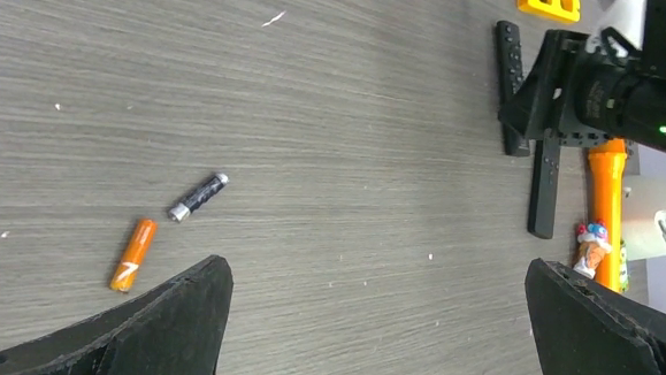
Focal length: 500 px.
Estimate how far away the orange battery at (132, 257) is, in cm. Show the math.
Real span: about 4.2 cm
Endpoints: (118, 290), (149, 220)
Apparent span = sqrt((149 - 118)^2 + (290 - 220)^2) = 77 px
Distance from the camera = focal length * real span / apparent span = 500 * 4.2 / 77 = 27.3 cm
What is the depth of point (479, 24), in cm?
54.1
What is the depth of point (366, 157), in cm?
41.7
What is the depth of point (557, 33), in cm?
42.5
